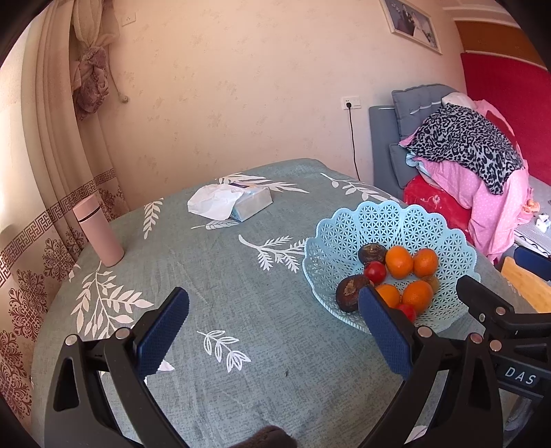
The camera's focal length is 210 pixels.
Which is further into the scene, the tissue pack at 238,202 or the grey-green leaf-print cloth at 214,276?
The tissue pack, it's more distant.
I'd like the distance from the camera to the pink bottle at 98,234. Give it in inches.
About 13.5in.
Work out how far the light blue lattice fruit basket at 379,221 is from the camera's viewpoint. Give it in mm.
I'd estimate 291mm.
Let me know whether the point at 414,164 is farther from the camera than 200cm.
no
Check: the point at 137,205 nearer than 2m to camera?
yes
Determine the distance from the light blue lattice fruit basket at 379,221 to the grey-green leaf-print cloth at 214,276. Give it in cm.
It comes to 26.4cm.
